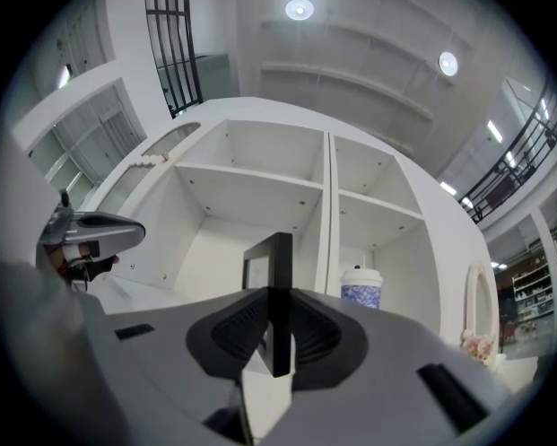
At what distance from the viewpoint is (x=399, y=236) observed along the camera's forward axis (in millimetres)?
322

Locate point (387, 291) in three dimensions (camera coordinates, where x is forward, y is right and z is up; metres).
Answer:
(0.310, 0.323, -0.205)

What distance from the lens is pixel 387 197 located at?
0.417 metres

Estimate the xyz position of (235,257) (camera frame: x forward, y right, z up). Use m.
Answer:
(0.433, -0.143, -0.116)

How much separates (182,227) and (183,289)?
0.666 feet

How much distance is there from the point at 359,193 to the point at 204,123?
0.749 meters

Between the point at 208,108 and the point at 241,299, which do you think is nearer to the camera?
the point at 241,299

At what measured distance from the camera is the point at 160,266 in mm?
309

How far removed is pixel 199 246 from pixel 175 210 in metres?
0.158

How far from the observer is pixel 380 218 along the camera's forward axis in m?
0.290

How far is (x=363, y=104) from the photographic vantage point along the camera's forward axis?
7.102 feet

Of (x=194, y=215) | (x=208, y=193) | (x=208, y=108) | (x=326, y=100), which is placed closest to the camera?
(x=208, y=193)

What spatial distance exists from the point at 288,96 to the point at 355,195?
419.4cm

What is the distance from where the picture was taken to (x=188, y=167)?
295 mm

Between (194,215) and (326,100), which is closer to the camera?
(194,215)

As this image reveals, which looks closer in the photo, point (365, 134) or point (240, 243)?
point (240, 243)

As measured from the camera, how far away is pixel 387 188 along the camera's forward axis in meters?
0.423

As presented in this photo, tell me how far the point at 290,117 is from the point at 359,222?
1335 millimetres

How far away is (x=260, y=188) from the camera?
31.0cm

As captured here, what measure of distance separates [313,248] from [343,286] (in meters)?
0.097

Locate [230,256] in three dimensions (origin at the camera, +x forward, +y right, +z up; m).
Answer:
(0.435, -0.159, -0.111)

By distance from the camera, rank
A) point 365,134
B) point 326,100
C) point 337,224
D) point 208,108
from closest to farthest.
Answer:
point 337,224 → point 365,134 → point 208,108 → point 326,100

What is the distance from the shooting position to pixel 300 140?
0.472m
